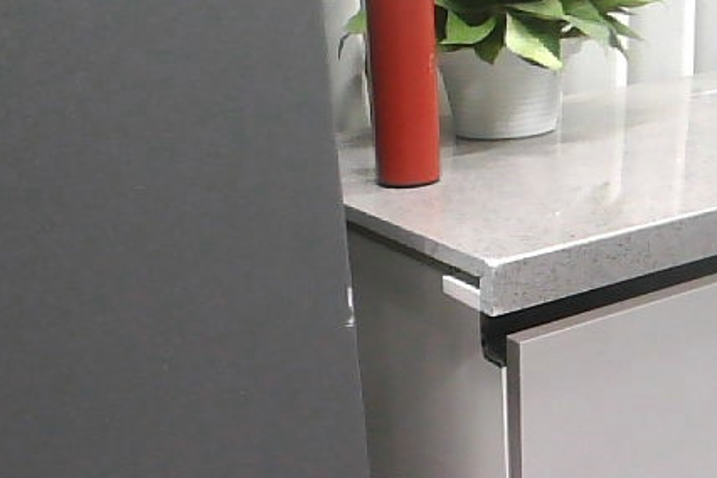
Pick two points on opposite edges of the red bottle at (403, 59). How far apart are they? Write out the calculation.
True size ≈ 7.0 cm
Edges: (368, 62), (434, 58)
Size in the image = √((434 - 368)² + (62 - 58)²) = 66 px
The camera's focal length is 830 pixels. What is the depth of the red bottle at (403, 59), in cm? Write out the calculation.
Depth = focal length · true size / size in the image = 830 · 7.0 / 66 = 88.0 cm
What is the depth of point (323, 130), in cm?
50.1
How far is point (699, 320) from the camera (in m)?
0.806
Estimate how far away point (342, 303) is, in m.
0.532
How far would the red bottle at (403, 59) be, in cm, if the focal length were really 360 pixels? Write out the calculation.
Depth = focal length · true size / size in the image = 360 · 7.0 / 66 = 38.2 cm
